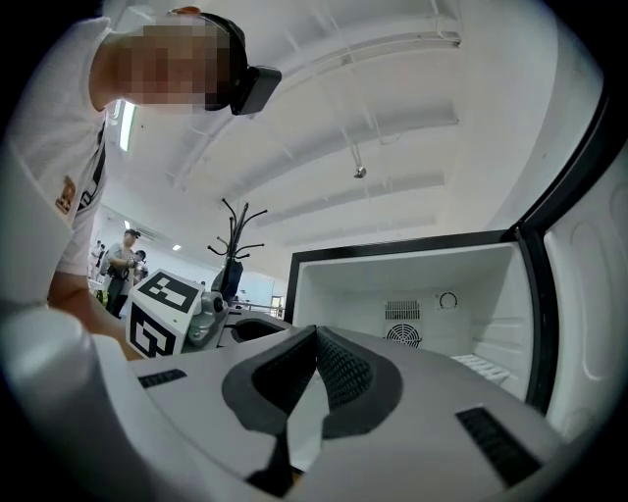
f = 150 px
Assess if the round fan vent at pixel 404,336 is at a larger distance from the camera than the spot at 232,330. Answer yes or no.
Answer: Yes
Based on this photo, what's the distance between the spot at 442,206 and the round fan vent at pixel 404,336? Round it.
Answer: 5.2 m
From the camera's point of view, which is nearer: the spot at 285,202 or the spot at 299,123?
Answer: The spot at 299,123
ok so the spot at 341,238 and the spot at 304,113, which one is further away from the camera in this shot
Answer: The spot at 341,238
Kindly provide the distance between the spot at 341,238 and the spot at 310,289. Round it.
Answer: 5.6 m
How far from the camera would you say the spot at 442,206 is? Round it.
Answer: 3.7 m
